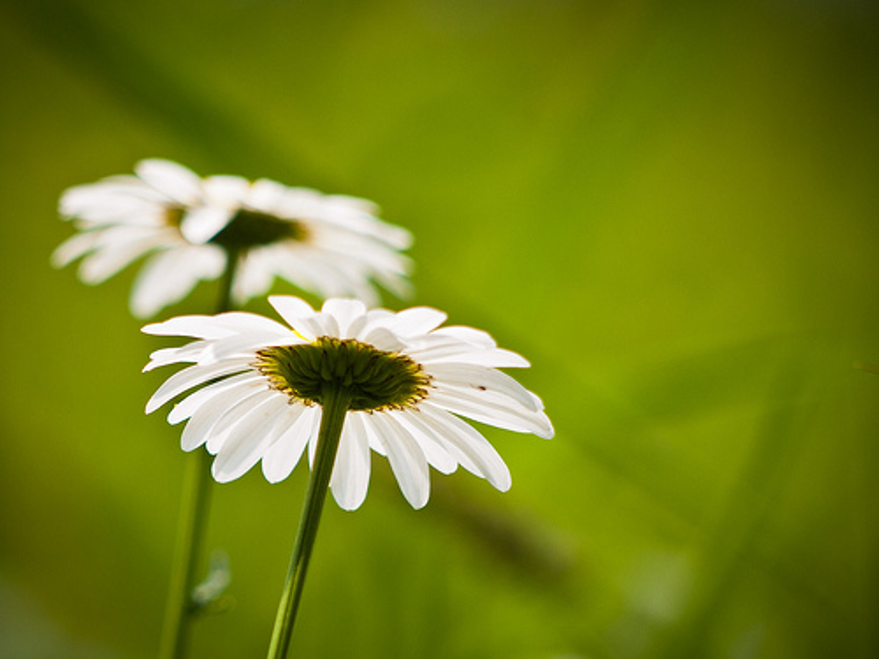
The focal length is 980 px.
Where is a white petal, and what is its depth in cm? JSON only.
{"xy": [468, 355], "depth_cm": 11.9}
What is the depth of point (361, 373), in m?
0.129
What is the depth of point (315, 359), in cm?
12.9
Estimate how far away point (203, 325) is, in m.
0.115
